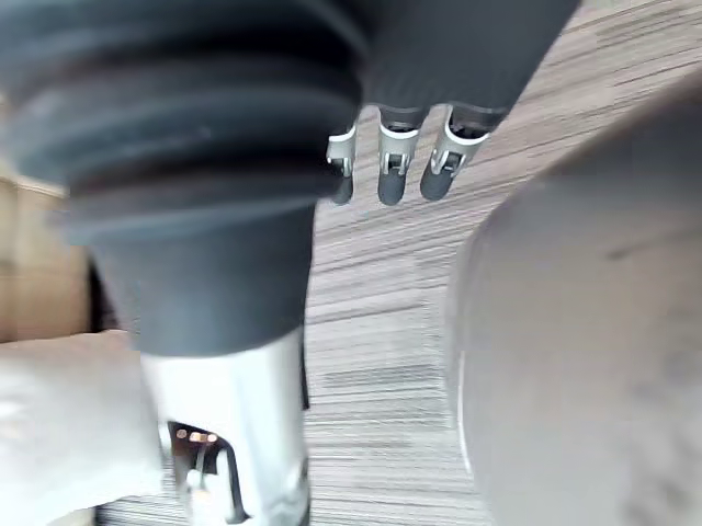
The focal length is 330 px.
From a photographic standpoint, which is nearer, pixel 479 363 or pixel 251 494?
pixel 251 494

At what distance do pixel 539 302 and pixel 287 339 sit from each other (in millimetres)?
90

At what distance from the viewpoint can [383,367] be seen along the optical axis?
0.602 m

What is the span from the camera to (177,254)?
65 mm

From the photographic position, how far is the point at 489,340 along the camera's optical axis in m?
0.132

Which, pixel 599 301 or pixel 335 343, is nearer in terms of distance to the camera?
pixel 599 301

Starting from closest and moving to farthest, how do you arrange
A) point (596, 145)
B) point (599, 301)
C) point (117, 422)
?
point (599, 301) → point (596, 145) → point (117, 422)

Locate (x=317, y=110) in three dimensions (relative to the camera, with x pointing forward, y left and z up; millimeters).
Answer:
(58, 4, 29)

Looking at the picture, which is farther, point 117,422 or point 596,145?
point 117,422

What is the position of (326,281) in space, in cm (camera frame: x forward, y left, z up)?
(68.6, 3.1, -1.2)

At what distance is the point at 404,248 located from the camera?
0.605m

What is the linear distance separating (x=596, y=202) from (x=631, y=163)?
0.053ft

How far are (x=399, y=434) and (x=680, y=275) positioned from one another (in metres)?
0.563

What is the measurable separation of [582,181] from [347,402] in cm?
58.6

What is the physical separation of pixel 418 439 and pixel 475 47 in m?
0.597

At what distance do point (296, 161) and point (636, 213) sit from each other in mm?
107

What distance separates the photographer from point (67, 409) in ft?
1.819

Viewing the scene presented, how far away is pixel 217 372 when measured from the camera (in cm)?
7.6

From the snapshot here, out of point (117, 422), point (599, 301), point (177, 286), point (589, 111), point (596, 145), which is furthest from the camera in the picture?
point (117, 422)

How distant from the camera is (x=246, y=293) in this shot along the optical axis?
7.2cm

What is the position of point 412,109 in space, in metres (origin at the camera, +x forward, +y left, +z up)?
(0.083, -0.018, 0.042)

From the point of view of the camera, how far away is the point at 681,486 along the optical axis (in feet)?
0.252

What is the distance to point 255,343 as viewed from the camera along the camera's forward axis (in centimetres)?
7.6
